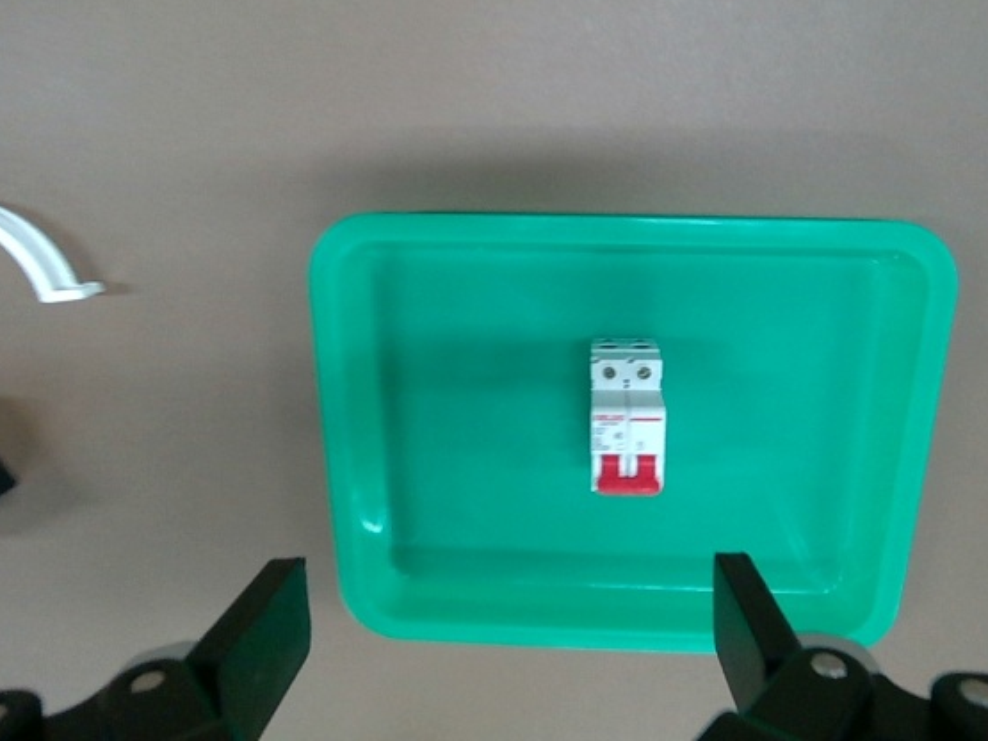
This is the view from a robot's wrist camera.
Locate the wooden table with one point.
not found

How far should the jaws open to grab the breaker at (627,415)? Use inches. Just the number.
1.4

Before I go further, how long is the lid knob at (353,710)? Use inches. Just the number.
lid knob not visible

